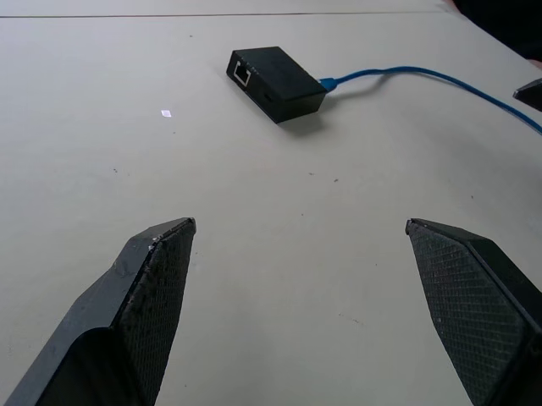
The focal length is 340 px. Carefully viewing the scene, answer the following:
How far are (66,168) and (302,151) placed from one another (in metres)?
0.134

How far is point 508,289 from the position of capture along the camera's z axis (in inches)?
2.44

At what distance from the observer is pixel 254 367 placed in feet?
0.372

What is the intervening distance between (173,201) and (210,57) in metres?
0.143

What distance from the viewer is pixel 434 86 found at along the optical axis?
1.167ft

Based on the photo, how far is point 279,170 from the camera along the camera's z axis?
0.656ft

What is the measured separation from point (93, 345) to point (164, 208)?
0.102 meters

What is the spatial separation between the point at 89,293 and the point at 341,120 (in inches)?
9.09

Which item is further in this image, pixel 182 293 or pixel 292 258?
pixel 292 258

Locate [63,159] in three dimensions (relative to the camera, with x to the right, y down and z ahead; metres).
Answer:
(-0.098, -0.021, 0.157)

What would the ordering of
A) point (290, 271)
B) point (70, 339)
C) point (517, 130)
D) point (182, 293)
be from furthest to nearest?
1. point (517, 130)
2. point (290, 271)
3. point (182, 293)
4. point (70, 339)

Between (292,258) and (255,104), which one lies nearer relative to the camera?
(292,258)

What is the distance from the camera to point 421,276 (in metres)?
0.096

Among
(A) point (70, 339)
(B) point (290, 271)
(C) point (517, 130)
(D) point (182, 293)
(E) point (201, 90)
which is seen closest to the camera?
(A) point (70, 339)

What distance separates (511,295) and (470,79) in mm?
421

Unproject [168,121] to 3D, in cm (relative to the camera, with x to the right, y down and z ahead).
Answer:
(-5.9, -4.8, 19.2)

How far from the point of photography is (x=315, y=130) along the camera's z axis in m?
0.239

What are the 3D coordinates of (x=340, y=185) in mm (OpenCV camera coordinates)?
(43, -12, 211)

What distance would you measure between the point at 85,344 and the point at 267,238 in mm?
112

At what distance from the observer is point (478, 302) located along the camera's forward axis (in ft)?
0.222

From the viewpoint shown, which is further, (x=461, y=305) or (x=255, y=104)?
(x=255, y=104)

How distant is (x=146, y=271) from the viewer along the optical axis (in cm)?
6.7

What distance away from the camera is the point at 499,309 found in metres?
0.062
